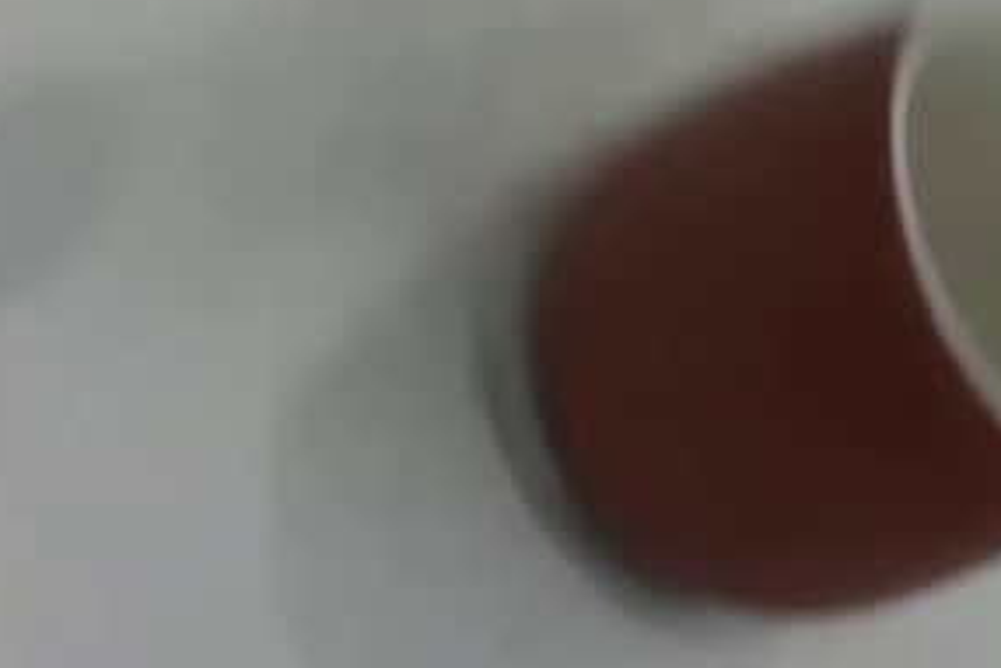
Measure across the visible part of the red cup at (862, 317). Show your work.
True span ≈ 8.6 cm
Edges: (753, 76), (974, 564)
Span in the image = √((974 − 753)² + (564 − 76)²) = 536 px
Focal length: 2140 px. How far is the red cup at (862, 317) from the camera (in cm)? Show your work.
Distance = focal length × true span / span in the image = 2140 × 8.6 / 536 = 34.3 cm
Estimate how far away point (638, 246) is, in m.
0.341
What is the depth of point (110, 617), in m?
0.308
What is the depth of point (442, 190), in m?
0.374
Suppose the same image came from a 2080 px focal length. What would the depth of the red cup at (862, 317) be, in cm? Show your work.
Distance = focal length × true span / span in the image = 2080 × 8.6 / 536 = 33.4 cm
